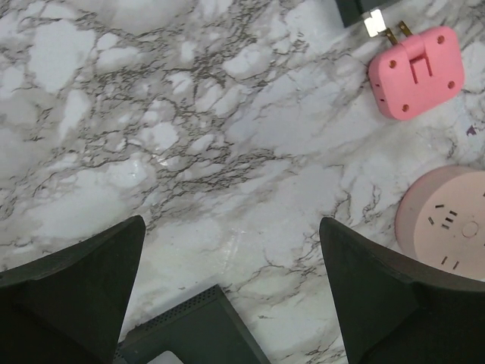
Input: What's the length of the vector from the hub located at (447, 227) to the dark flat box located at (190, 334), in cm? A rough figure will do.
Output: It comes to 24 centimeters.
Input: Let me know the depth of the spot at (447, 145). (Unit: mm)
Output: Roughly 261 millimeters.
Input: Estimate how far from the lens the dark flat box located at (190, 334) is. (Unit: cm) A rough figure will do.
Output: That's 26 centimeters.
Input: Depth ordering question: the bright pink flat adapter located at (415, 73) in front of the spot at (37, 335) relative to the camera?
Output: no
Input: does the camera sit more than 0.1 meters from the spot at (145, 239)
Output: yes
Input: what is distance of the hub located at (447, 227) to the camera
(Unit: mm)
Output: The hub located at (447, 227) sits about 247 millimeters away.
